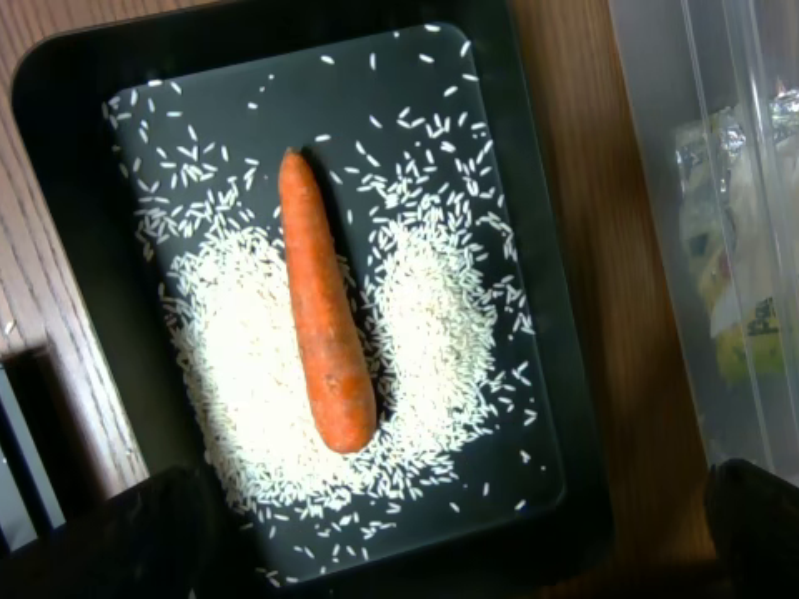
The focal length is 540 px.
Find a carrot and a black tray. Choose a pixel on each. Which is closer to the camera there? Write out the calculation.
Carrot: pixel (328, 343), depth: about 23.9 cm
Black tray: pixel (100, 60), depth: about 21.2 cm
Depths: 21.2 < 23.9
Answer: black tray
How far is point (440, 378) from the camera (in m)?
0.268
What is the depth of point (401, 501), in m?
0.275
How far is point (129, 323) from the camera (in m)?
0.227
